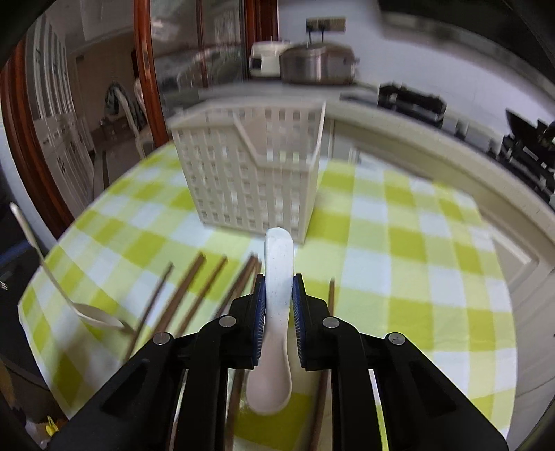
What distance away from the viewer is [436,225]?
27.2 cm

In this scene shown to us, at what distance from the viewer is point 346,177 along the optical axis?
365 millimetres

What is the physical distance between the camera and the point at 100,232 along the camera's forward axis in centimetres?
28.3

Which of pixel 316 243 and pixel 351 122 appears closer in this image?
pixel 316 243

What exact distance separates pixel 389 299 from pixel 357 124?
43.3 centimetres

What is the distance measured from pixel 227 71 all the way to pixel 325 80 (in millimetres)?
772

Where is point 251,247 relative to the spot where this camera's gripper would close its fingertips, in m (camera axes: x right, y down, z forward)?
(-0.034, -0.015, 0.126)

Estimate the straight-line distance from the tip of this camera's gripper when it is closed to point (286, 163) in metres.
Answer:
0.105

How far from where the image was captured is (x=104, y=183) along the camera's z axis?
2003 millimetres

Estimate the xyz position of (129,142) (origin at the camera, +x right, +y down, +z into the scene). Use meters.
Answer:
(-2.817, -1.628, 3.060)

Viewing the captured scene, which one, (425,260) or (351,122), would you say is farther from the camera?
(351,122)

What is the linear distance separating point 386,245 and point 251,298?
21.5 cm

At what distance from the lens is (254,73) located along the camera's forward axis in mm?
895

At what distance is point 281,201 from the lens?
0.212 meters

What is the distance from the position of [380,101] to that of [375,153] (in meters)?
0.215

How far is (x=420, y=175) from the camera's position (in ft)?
1.351

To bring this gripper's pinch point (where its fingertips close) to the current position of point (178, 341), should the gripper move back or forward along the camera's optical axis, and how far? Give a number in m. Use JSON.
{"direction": "back", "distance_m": 0.061}

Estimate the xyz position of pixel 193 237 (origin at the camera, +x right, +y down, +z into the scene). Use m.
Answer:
(-0.114, 0.011, 0.269)

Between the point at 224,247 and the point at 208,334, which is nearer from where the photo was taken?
the point at 208,334

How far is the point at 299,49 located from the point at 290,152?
705 mm

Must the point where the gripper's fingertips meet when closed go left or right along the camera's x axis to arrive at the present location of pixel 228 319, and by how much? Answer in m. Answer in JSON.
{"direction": "left", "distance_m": 0.022}

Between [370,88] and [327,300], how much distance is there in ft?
3.265

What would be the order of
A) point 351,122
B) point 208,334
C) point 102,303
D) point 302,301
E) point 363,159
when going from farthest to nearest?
point 363,159 → point 351,122 → point 102,303 → point 302,301 → point 208,334

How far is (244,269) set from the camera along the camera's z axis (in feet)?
0.752

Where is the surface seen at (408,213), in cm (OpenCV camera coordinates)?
(20.3, -2.5, 29.3)

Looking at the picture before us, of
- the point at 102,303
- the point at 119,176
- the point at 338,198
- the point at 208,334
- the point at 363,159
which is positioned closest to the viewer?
the point at 208,334

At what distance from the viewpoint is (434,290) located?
0.196m
